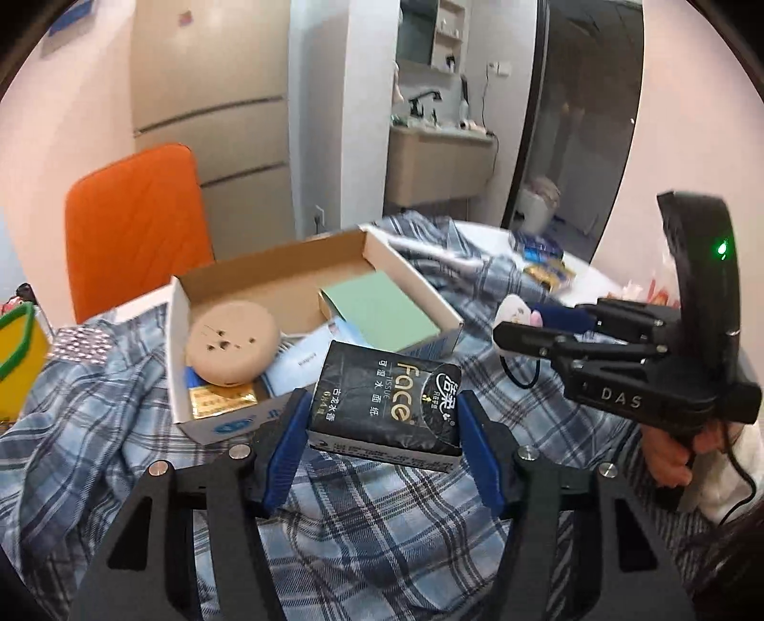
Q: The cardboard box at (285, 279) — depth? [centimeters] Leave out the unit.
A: 32.6
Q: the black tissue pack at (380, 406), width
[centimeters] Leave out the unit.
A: 5.6
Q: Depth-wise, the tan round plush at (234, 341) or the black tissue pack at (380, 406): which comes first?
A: black tissue pack
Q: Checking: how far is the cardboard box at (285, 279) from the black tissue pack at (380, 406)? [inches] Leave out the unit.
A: 10.1
